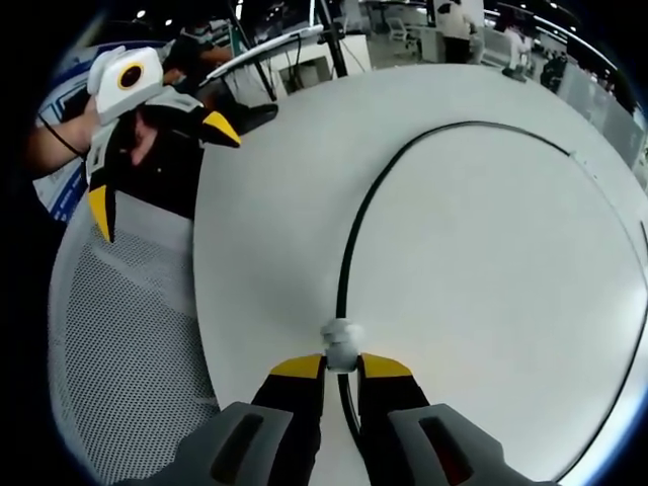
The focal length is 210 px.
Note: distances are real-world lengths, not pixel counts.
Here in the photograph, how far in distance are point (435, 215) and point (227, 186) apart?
9.88 inches

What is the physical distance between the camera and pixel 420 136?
0.21 m

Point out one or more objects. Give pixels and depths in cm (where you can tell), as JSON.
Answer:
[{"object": "cable", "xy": [349, 243]}, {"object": "gland", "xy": [342, 341], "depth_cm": 11.2}]

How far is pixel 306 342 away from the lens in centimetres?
14.1

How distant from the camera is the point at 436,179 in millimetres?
182

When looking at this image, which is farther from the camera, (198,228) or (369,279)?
(198,228)

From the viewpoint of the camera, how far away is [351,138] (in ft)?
0.79

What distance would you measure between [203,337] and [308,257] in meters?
0.12

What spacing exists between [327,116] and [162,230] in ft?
0.94

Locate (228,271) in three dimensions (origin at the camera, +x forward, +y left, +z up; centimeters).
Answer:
(18.5, 10.0, -1.9)

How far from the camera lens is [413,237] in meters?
0.16

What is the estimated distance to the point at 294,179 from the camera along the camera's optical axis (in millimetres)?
223

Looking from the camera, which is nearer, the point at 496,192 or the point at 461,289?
the point at 461,289

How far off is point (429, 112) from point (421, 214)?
0.20 metres

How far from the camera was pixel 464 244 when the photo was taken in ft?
0.48

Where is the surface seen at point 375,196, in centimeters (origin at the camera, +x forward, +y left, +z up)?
(18.7, -3.8, 5.0)

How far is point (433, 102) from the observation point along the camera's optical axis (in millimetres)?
260

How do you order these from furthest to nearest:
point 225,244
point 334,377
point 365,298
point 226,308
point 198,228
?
point 198,228 > point 225,244 > point 226,308 > point 365,298 > point 334,377
